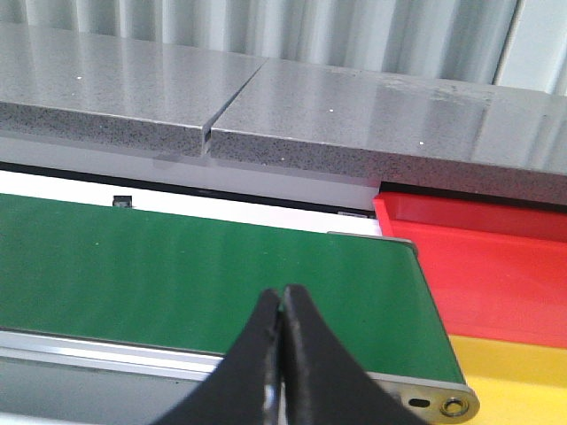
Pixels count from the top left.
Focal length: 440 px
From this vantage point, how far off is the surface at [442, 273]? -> 0.470 m
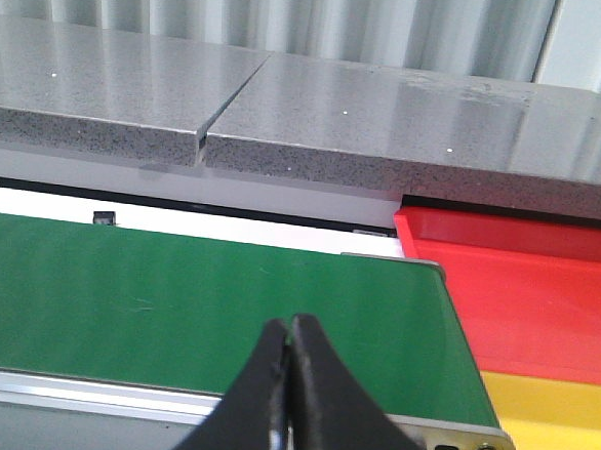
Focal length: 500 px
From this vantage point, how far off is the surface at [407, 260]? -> 0.386 m
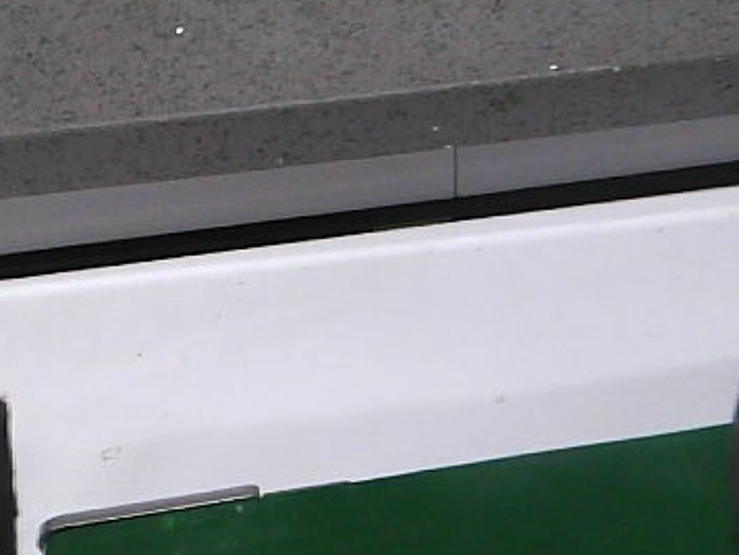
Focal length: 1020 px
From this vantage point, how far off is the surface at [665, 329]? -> 0.488 m
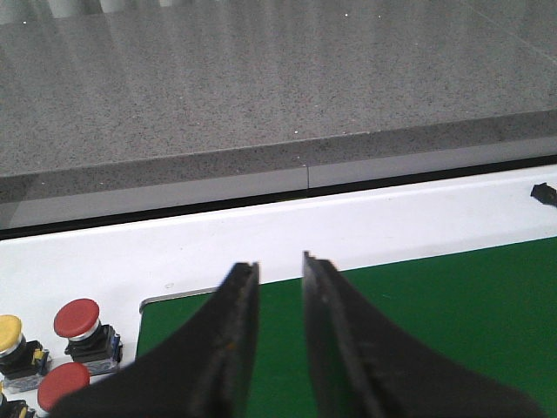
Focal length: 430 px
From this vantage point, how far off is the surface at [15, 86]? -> 0.699 m
